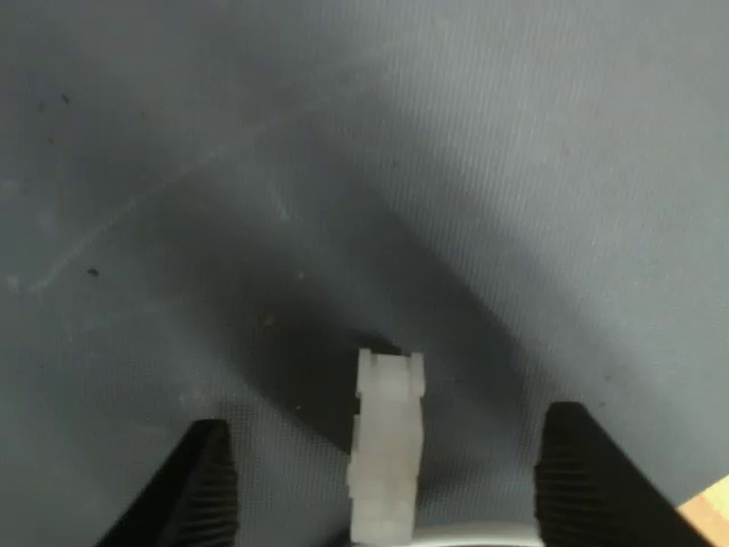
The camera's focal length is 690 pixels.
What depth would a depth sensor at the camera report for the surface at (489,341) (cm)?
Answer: 13.0
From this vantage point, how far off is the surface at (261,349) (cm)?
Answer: 13.3
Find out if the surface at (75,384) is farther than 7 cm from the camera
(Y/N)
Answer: Y.
